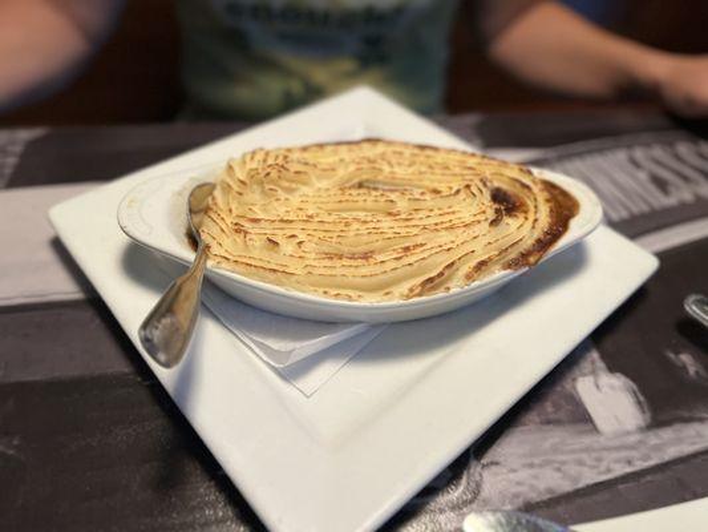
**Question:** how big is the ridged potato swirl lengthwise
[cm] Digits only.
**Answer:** 19.2

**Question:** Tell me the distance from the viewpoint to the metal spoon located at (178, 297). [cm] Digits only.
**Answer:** 44.5

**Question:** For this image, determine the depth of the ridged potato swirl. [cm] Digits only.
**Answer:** 51.7

